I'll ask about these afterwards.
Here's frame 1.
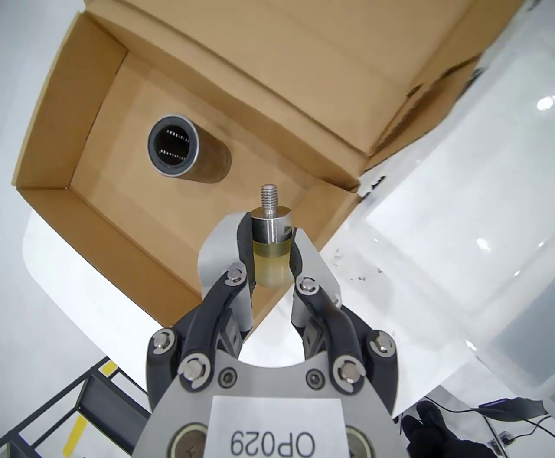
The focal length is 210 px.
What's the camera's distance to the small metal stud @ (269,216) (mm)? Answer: 112
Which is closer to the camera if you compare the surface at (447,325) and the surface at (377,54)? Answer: surface at (377,54)
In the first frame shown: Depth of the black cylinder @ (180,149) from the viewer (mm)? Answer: 192
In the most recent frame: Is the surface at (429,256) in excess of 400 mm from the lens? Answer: Nope
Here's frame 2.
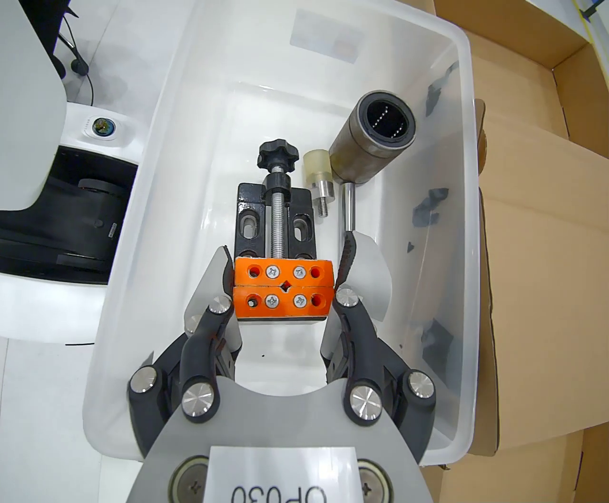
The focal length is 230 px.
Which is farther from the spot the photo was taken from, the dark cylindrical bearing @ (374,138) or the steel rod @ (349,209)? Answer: steel rod
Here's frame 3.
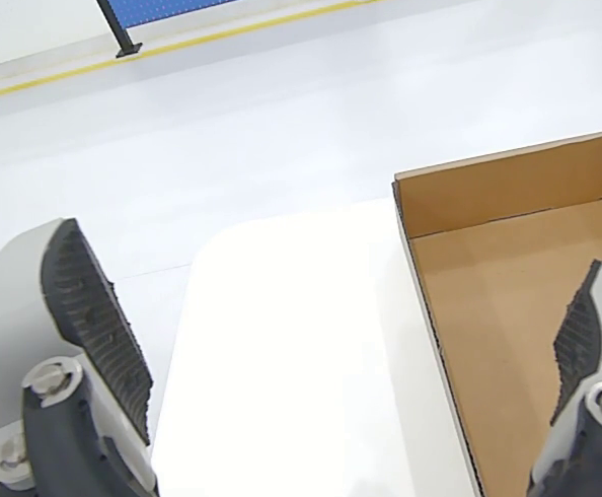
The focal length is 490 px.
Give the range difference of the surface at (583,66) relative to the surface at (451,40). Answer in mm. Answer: -311
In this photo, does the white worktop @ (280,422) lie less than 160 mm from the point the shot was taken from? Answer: Nope
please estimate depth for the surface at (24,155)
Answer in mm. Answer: 2216
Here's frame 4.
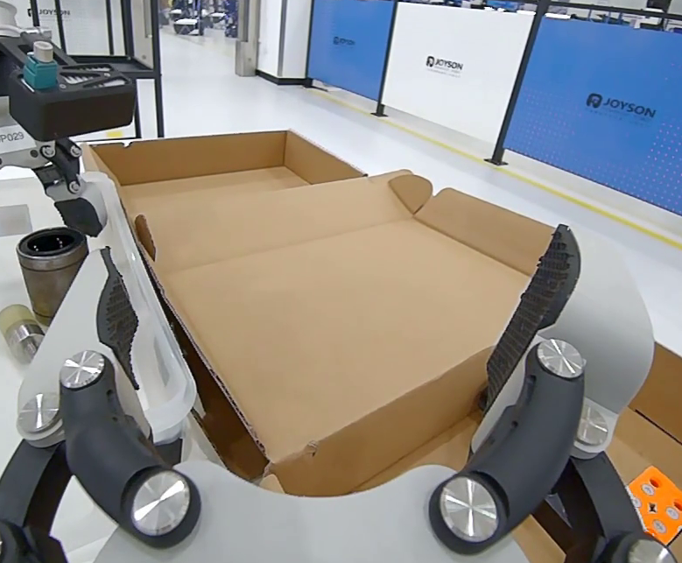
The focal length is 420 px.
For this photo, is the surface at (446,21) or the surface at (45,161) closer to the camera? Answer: surface at (45,161)
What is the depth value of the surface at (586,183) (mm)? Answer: 2806
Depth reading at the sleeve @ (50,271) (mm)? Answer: 317
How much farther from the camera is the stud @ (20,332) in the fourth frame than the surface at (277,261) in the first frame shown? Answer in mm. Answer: 194
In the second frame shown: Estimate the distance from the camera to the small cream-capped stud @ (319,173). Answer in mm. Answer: 205
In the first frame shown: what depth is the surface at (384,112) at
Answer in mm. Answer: 153
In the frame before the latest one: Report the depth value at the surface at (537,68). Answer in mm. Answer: 1865
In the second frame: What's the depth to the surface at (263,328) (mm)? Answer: 198
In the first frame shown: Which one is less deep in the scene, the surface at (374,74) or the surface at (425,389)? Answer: surface at (374,74)
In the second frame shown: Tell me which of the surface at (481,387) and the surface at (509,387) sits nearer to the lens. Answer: surface at (481,387)
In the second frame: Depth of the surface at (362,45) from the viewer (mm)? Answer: 182
